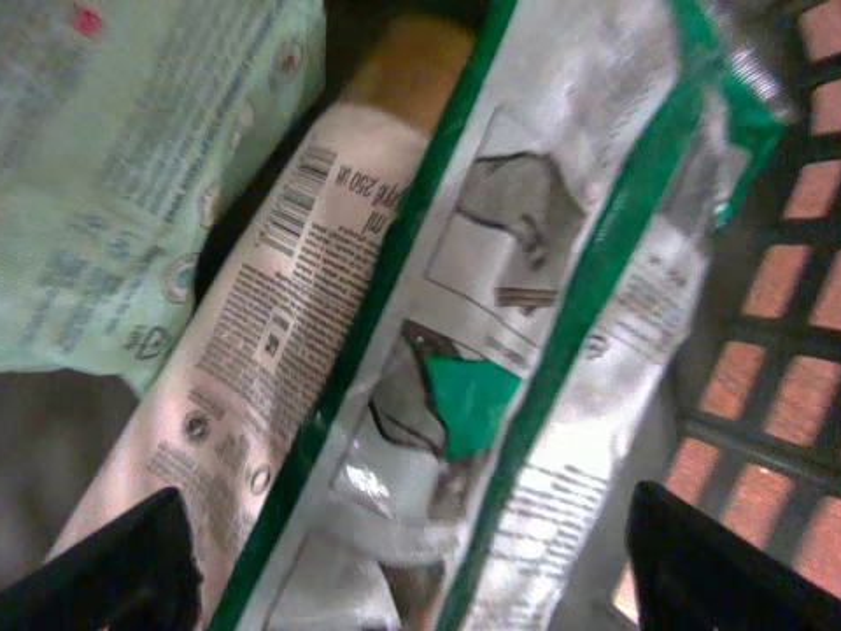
**Question:** Tell me: right or left, which way does the barcode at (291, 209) have to move to be centred across the width of the photo?
**Answer:** right

**Question:** is the pale green packet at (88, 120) sitting to the left of the fingers? (Y/N)
**Answer:** Y

